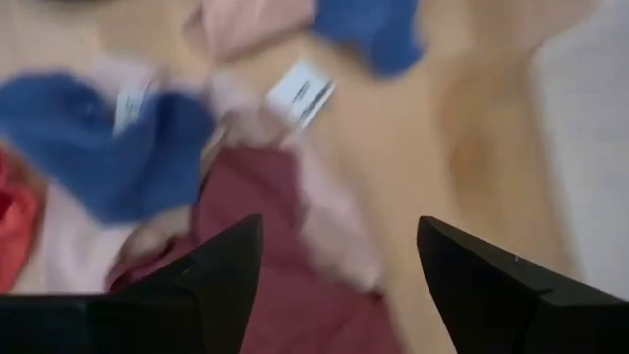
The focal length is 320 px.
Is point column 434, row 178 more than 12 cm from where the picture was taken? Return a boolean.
True
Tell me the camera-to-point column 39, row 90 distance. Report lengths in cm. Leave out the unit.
17.1
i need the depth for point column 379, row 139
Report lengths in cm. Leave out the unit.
26.0
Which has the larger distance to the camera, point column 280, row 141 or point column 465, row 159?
point column 465, row 159
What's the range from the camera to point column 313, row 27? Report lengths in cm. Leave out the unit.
24.4
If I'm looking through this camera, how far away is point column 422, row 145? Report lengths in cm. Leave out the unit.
26.6
